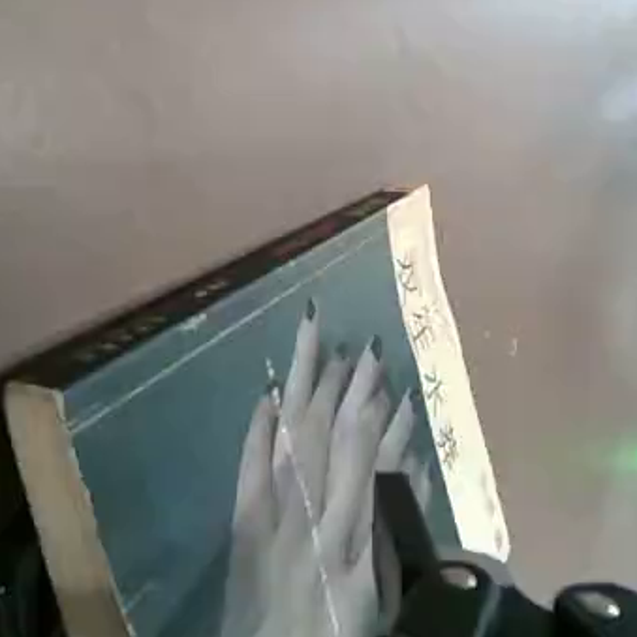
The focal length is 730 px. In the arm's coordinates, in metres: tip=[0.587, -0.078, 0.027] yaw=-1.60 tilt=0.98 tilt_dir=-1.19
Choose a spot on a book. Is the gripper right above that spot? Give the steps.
Book: pixel (250, 498)
Spot straight below the gripper: (231, 498)
Gap right in the picture: about 0.007 m
Gap up in the picture: about -0.001 m
Picture right, in the arm's axes = (cos(yaw), sin(yaw)) = (cos(-1.60), sin(-1.60)) = (-0.029, -1.000)
Picture up, in the arm's axes = (-sin(yaw), cos(yaw)) = (1.000, -0.029)
Move = gap right * picture right + gap up * picture up = 0.007 * (-0.029, -1.000) + (-0.001) * (1.000, -0.029) = (-0.001, -0.007) m
Goal = tip + move = (0.587, -0.078) + (-0.001, -0.007) = (0.586, -0.085) m
Length of the move = sqrt((-0.001)^2 + (-0.007)^2) = 0.007 m
Lined up (within 0.02 m)? 0.007 < 0.02, so yes
